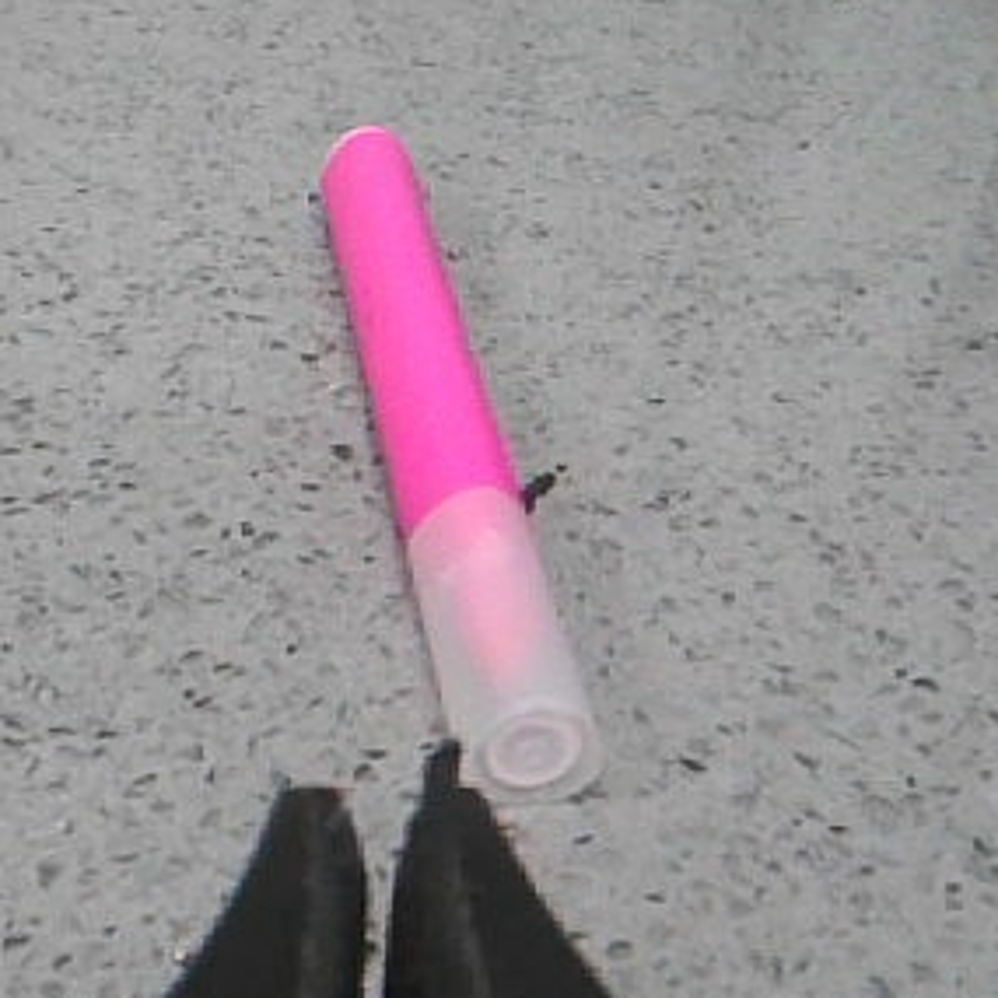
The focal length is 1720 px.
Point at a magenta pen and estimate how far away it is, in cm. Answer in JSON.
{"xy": [513, 698], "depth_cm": 18.5}
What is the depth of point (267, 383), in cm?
24.0
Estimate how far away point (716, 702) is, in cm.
19.8
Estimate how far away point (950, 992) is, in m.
0.17
